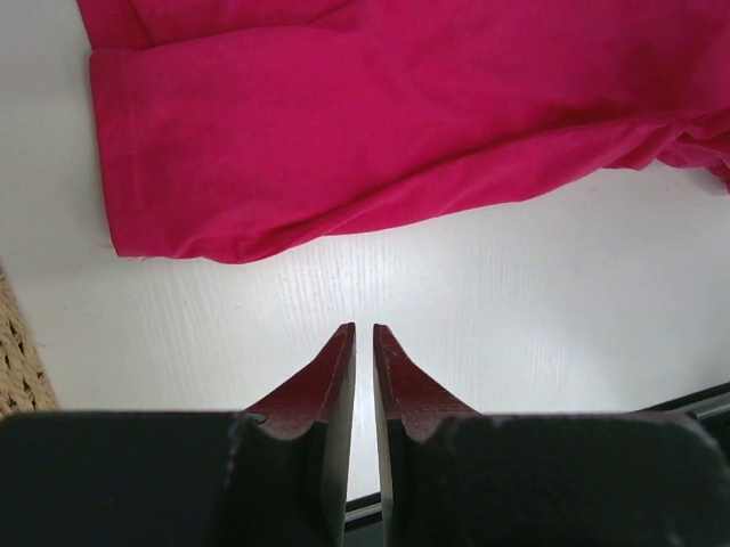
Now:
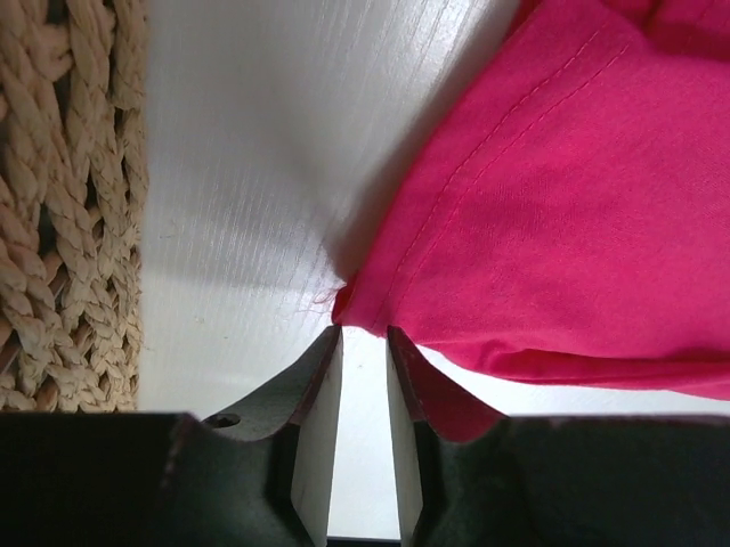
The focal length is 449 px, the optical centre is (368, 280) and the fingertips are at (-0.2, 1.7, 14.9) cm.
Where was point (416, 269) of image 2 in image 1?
[141, 201]
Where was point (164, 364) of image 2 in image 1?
[61, 356]
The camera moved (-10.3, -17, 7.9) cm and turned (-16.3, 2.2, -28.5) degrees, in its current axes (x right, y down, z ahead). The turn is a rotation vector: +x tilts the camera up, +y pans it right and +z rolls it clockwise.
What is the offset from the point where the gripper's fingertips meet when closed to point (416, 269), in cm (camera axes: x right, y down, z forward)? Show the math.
Match in image 1: (141, 201)
Lens distortion: small
Without the rotation = (141, 201) rotated by (16.3, -2.2, 28.5) degrees = (197, -65)
Shift in y = -65 - 269 = -334 px
Pixels from centre = -65 - 280 = -345 px
Depth = (focal length · move down - pixels from centre · move ahead) / shift = (449 · (-17) - (-345) · 7.9) / (-334) = (-7633 - (-2725.5)) / (-334) = -4907.5 / (-334) = 14.7 cm
Right of the camera = (x - centre x) · depth / focal length = (416 - 368) · 14.7 / 449 = 1.6 cm
Down from the camera = (y - centre y) · depth / focal length = (269 - 280) · 14.7 / 449 = -0.4 cm
Offset = (right, down, depth) - fingertips = (1.6, -0.4, 14.7) - (-0.2, 1.7, 14.9) = (1.8, -2.1, -0.2) cm
Is that point where the fingertips would close? maybe
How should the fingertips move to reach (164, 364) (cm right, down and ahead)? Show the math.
Match in image 1: (61, 356)
Lens distortion: small
Without the rotation = (61, 356) rotated by (16.3, -2.2, 28.5) degrees = (55, 61)
Shift in y = 61 - 364 = -303 px
Pixels from centre = 61 - 280 = -219 px
Depth = (focal length · move down - pixels from centre · move ahead) / shift = (449 · (-17) - (-219) · 7.9) / (-303) = (-7633 - (-1730.1)) / (-303) = -5902.9 / (-303) = 19.5 cm
Right of the camera = (x - centre x) · depth / focal length = (164 - 368) · 19.5 / 449 = -8.9 cm
Down from the camera = (y - centre y) · depth / focal length = (364 - 280) · 19.5 / 449 = 3.6 cm
Offset = (right, down, depth) - fingertips = (-8.9, 3.6, 19.5) - (-0.2, 1.7, 14.9) = (-8.7, 1.9, 4.6) cm
Is that point where the fingertips would close? no
